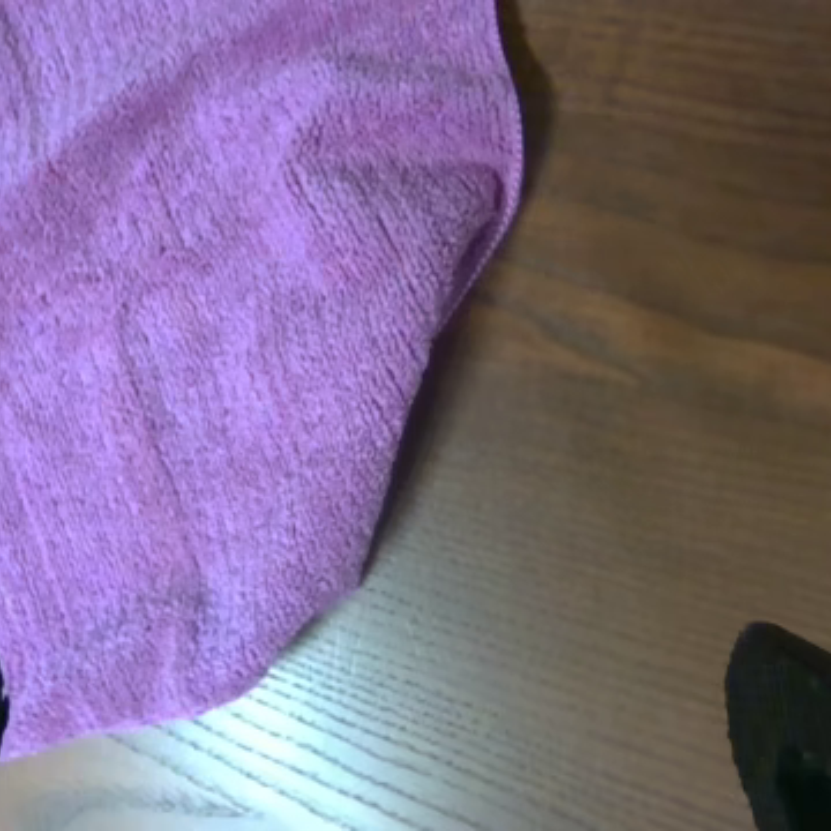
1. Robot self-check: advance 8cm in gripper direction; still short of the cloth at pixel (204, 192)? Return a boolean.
true
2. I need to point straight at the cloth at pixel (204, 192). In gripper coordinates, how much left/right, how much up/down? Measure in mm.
The gripper should go 54mm to the left and 32mm up.
